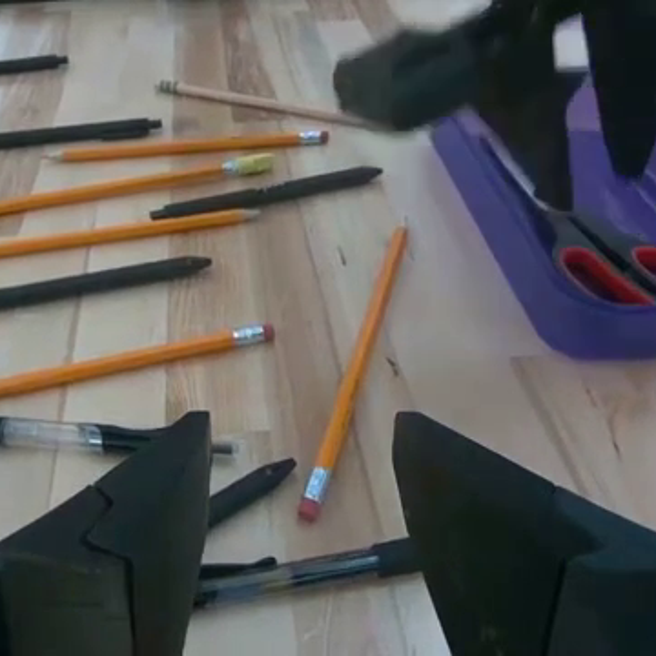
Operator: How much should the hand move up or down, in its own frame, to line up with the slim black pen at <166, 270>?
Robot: down by 2.2 cm
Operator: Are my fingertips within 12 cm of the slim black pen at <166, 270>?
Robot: no
